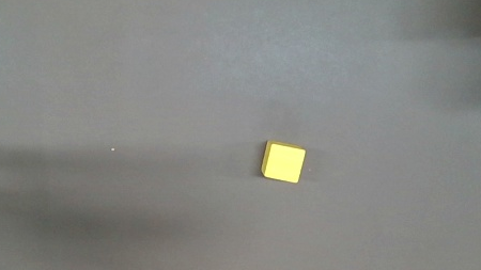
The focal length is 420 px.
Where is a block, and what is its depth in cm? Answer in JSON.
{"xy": [283, 158], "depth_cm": 58.8}
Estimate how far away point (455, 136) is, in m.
0.622
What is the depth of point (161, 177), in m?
0.650
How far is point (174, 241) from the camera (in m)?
0.674
